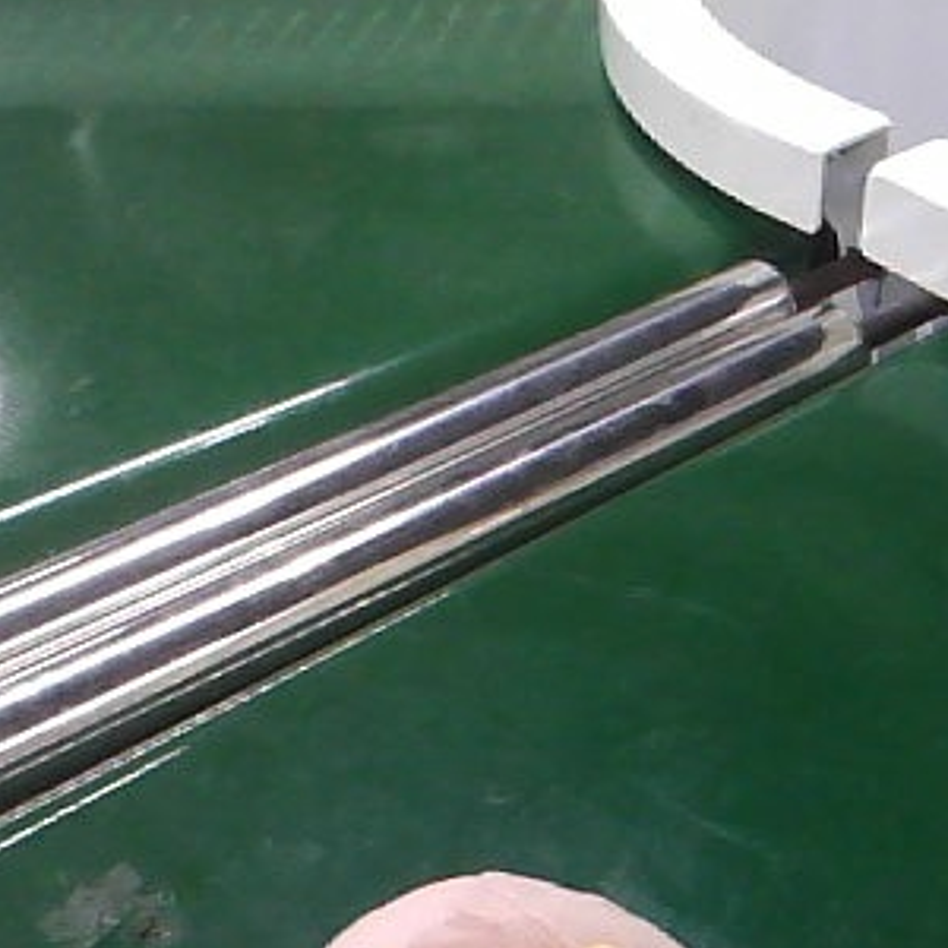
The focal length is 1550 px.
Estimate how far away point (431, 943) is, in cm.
26.3
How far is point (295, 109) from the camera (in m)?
0.691
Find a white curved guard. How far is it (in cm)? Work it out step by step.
Location: (788, 146)
Edge pixels: (691, 170), (763, 59)
Size in the image = √((763 − 691)² + (170 − 59)²) = 132 px
Physical size ≈ 4.9 cm
Distance = focal length × physical size / size in the image = 1550 × 4.9 / 132 = 57.5 cm
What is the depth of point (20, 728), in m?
0.419
